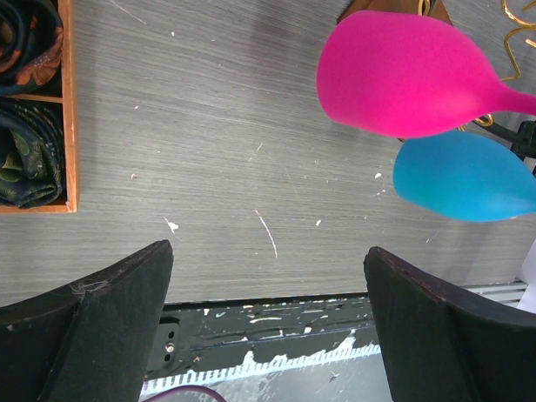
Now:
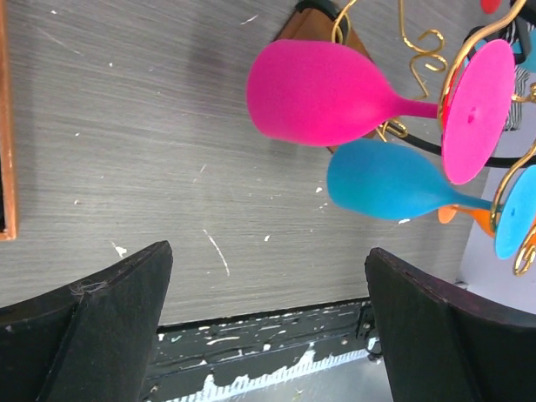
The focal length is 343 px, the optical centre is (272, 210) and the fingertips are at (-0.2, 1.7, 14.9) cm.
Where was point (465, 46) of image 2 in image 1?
out of view
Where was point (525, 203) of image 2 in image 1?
out of view
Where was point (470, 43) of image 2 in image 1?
out of view
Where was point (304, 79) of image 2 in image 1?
[389, 60]
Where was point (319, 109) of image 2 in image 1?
[404, 96]
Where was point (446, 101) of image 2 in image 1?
out of view
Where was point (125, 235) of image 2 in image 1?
[178, 211]
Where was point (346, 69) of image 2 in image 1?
[444, 50]
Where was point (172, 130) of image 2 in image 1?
[231, 106]
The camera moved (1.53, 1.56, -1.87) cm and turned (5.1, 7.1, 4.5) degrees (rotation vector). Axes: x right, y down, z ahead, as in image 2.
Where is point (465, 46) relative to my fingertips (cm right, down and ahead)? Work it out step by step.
Same point in image 1: out of view, so can't triangulate
Depth by eye ≈ 16.5 cm
Right of the camera ≈ 9.4 cm
Down from the camera ≈ -8.0 cm
From the fingertips = (right, down, depth) − fingertips = (9.4, -8.0, 16.5) − (-0.2, 1.7, 14.9) = (9.6, -9.7, 1.6) cm
If I closed now, would that point be between the fingertips? no
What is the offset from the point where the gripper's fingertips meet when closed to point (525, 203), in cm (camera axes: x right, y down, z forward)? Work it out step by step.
Same point in image 1: out of view, so can't triangulate
Depth by eye ≈ 26.9 cm
Right of the camera ≈ 20.1 cm
Down from the camera ≈ -0.5 cm
From the fingertips = (right, down, depth) − fingertips = (20.1, -0.5, 26.9) − (-0.2, 1.7, 14.9) = (20.3, -2.2, 12.0) cm
If I closed now, would that point be between the fingertips? no
